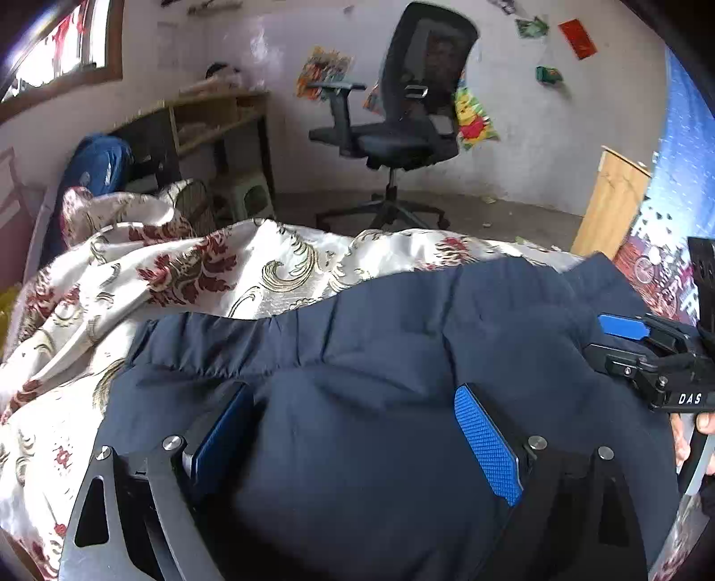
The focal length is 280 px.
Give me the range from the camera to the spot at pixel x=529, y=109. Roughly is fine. Around 116 centimeters
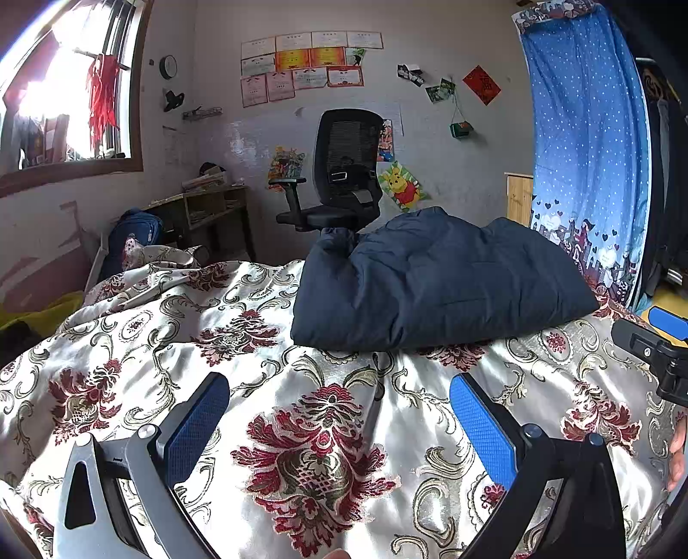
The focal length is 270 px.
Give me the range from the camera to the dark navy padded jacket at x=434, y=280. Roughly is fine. Around 34 centimeters
